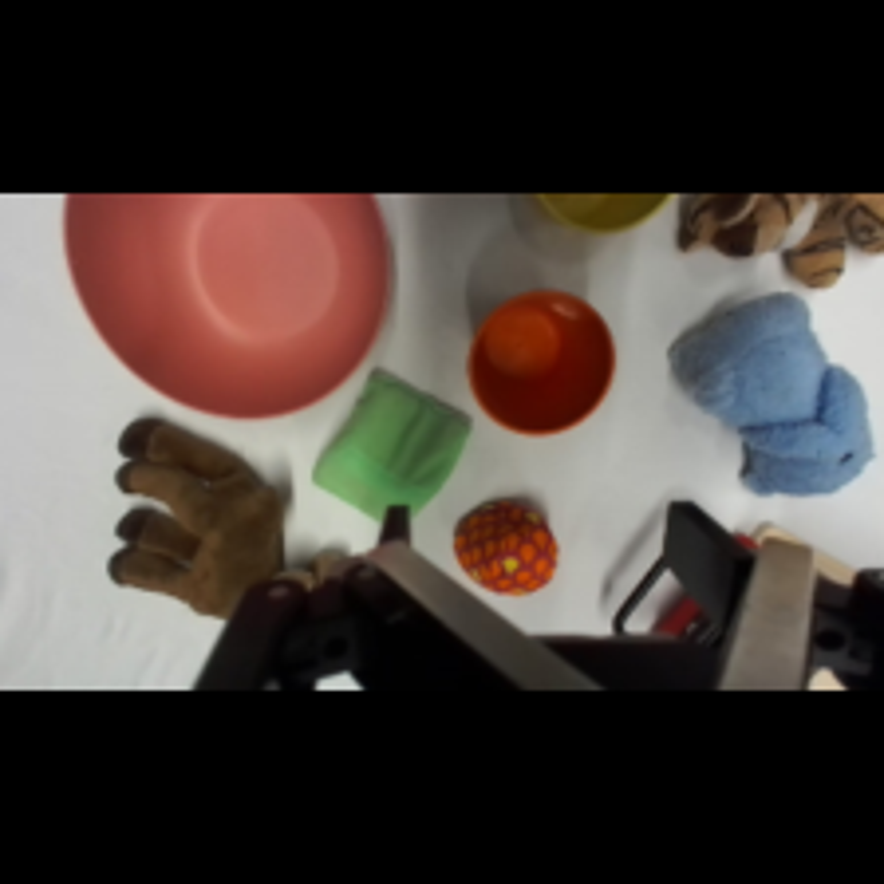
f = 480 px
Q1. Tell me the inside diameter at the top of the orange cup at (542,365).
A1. 7 cm

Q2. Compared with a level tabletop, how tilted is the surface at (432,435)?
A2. 40°

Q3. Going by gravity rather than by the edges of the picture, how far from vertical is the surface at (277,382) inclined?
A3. 28°

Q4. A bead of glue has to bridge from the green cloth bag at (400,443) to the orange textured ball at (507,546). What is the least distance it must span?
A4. 4 cm

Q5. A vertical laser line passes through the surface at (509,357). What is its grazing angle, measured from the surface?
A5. 88°

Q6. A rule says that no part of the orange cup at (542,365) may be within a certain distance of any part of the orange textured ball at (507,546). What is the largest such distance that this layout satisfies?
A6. 8 cm

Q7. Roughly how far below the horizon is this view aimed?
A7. 72°

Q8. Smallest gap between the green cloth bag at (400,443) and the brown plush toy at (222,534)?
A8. 3 cm

